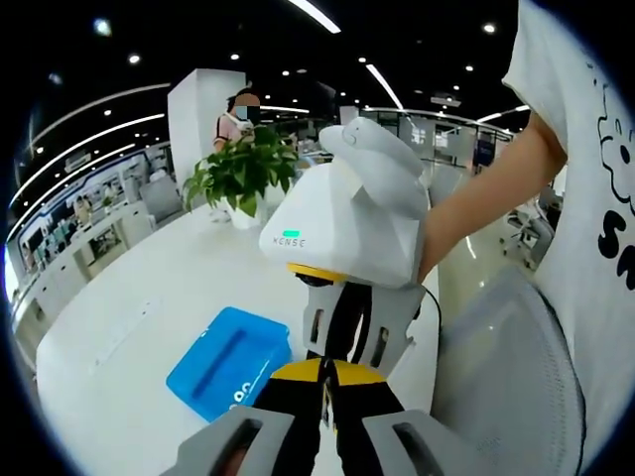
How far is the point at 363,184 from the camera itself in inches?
2.94

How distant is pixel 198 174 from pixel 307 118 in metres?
5.657

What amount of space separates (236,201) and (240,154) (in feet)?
0.489

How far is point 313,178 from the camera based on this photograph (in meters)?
0.091

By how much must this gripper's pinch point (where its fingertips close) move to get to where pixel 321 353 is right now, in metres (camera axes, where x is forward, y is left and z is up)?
(0.028, 0.009, -0.012)

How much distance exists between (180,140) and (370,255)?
10.954 feet

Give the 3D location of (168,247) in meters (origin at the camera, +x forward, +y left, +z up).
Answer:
(0.610, 0.598, 0.039)

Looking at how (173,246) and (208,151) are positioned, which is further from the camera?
(208,151)

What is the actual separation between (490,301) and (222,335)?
40.9 centimetres

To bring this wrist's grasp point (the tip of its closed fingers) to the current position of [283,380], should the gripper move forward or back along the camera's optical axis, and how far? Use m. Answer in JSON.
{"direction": "back", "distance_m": 0.035}

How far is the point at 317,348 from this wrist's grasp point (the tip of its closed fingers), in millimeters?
35

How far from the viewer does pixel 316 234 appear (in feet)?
0.266

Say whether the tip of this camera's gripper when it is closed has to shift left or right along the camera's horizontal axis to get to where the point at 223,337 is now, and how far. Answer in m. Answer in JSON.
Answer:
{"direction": "left", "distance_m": 0.174}

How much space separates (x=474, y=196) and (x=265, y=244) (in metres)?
0.170

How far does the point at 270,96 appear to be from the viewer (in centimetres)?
384.1

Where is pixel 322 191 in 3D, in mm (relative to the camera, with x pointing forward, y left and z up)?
(85, 3, 28)

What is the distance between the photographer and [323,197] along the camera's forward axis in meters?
0.084

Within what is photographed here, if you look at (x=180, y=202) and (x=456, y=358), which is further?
(x=180, y=202)

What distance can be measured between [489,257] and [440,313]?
1.945 meters

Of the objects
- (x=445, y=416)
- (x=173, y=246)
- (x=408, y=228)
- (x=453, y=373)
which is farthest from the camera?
(x=173, y=246)

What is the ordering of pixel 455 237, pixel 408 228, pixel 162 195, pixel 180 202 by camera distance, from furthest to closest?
pixel 180 202 → pixel 162 195 → pixel 455 237 → pixel 408 228

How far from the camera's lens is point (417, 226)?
94mm

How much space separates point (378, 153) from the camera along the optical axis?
0.071 m

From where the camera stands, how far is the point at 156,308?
357mm

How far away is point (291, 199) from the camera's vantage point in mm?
94

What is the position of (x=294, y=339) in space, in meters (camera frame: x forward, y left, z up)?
(0.316, 0.056, -0.131)

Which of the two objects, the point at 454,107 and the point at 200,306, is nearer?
the point at 200,306
